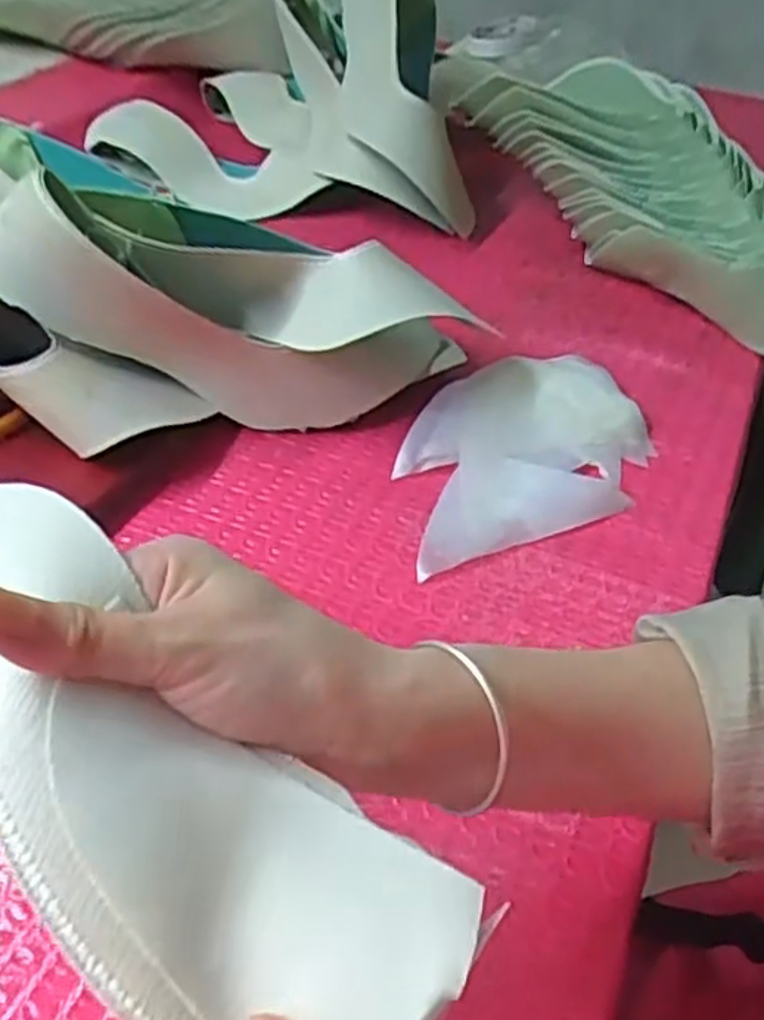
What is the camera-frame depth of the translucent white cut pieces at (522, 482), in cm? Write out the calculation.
Edges: (392, 479), (629, 397)
Actual span parallel to the image plane ≈ 15.8 cm
Apparent span = sqrt((629 - 392)^2 + (479 - 397)^2) = 251 px
Focal length ≈ 880 px
Depth = focal length * actual span / apparent span = 880 * 15.8 / 251 = 55.4 cm
